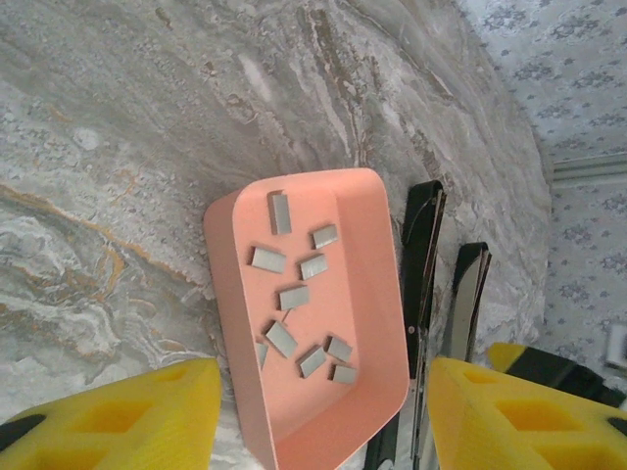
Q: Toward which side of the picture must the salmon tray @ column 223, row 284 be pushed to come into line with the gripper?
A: right
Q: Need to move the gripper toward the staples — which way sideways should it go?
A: left
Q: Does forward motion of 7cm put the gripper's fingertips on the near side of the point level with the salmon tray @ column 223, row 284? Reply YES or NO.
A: YES
